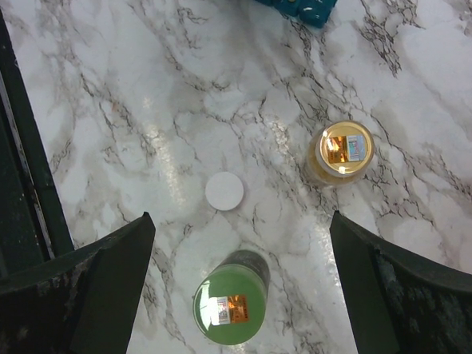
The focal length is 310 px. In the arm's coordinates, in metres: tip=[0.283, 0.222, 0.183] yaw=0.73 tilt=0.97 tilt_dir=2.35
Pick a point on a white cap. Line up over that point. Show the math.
White cap: pixel (224, 188)
Where the gripper would land: (258, 219)
Gap right in the picture ≈ -0.034 m
Gap up in the picture ≈ 0.031 m
Picture right, in the arm's axes = (cos(yaw), sin(yaw)) = (cos(0.73), sin(0.73)) = (0.745, 0.667)
Picture up, in the arm's axes = (-sin(yaw), cos(yaw)) = (-0.667, 0.745)
Move = gap right × picture right + gap up × picture up = -0.034 × (0.745, 0.667) + 0.031 × (-0.667, 0.745) = (-0.046, 0.000) m
Target = tip + move = (0.283, 0.222) + (-0.046, 0.000) = (0.237, 0.222) m
Length of the move = √((-0.046)² + 0.000²) = 0.046 m
Lined up already (within 0.02 m)? 0.046 ≥ 0.02, so no
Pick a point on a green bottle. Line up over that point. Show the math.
Green bottle: pixel (231, 297)
Where the gripper would land: (258, 219)
Gap right in the picture ≈ -0.014 m
Gap up in the picture ≈ -0.050 m
Picture right, in the arm's axes = (cos(yaw), sin(yaw)) = (cos(0.73), sin(0.73)) = (0.745, 0.667)
Picture up, in the arm's axes = (-sin(yaw), cos(yaw)) = (-0.667, 0.745)
Move = gap right × picture right + gap up × picture up = -0.014 × (0.745, 0.667) + (-0.050) × (-0.667, 0.745) = (0.023, -0.047) m
Target = tip + move = (0.283, 0.222) + (0.023, -0.047) = (0.306, 0.175) m
Length of the move = √(0.023² + (-0.047)²) = 0.052 m
Lined up already (within 0.02 m)? 0.052 ≥ 0.02, so no
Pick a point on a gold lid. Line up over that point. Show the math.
Gold lid: pixel (346, 144)
Where the gripper would land: (258, 219)
Gap right in the picture ≈ 0.066 m
Gap up in the picture ≈ 0.053 m
Picture right, in the arm's axes = (cos(yaw), sin(yaw)) = (cos(0.73), sin(0.73)) = (0.745, 0.667)
Picture up, in the arm's axes = (-sin(yaw), cos(yaw)) = (-0.667, 0.745)
Move = gap right × picture right + gap up × picture up = 0.066 × (0.745, 0.667) + 0.053 × (-0.667, 0.745) = (0.014, 0.084) m
Target = tip + move = (0.283, 0.222) + (0.014, 0.084) = (0.297, 0.306) m
Length of the move = √(0.014² + 0.084²) = 0.085 m
Lined up already (within 0.02 m)? 0.085 ≥ 0.02, so no
